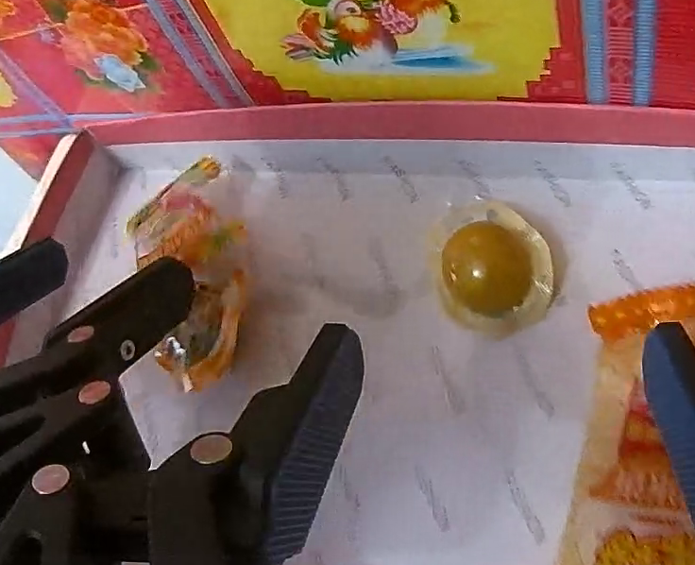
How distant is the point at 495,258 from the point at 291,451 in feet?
0.323

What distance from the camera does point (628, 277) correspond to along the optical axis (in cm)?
15.9

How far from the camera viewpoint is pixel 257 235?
0.720 feet

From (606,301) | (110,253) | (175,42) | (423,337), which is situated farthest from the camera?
(110,253)

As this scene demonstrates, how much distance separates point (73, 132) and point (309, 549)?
26.7 centimetres

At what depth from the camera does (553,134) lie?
168 millimetres

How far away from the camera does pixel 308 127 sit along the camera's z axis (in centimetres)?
20.5

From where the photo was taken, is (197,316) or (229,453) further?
(197,316)

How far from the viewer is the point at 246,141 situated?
0.221 m

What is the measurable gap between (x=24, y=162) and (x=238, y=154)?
26.6 centimetres

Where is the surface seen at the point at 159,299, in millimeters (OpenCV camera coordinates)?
(-53, 6, 156)

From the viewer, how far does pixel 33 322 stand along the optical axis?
0.767 feet

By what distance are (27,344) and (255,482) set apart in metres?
0.201

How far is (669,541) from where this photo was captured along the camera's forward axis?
10.9 cm

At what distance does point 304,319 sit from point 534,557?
0.104 m

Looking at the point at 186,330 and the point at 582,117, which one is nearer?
the point at 582,117

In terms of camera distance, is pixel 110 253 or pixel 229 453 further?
pixel 110 253

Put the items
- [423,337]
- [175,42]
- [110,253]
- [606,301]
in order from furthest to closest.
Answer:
[110,253] > [175,42] > [423,337] > [606,301]

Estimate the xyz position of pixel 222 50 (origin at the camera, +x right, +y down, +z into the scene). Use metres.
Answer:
(-0.049, -0.080, 0.195)

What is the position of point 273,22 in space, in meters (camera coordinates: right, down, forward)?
(-0.027, -0.080, 0.171)

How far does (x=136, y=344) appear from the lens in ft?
0.466

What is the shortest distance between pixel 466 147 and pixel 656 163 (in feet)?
0.208

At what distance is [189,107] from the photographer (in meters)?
0.238
